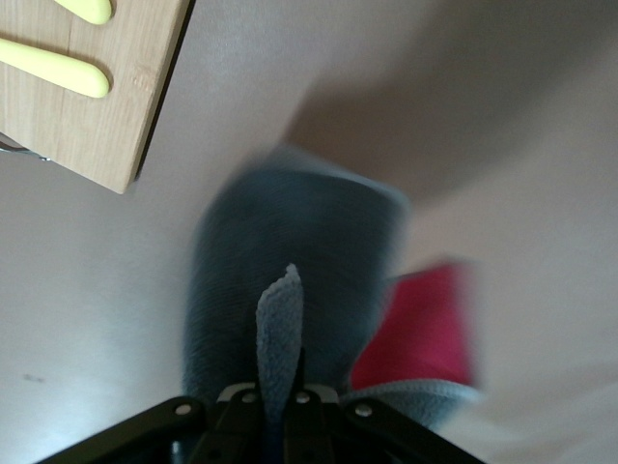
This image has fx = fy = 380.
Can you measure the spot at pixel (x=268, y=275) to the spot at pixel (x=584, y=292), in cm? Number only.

30.7

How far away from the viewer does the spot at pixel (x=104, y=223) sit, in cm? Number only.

34.3

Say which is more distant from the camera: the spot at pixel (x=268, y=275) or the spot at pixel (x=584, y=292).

spot at pixel (x=584, y=292)

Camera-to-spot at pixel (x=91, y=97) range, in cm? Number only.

24.8

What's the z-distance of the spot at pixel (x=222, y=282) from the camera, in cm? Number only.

16.9

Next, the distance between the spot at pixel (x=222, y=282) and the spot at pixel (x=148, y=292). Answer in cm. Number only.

27.2

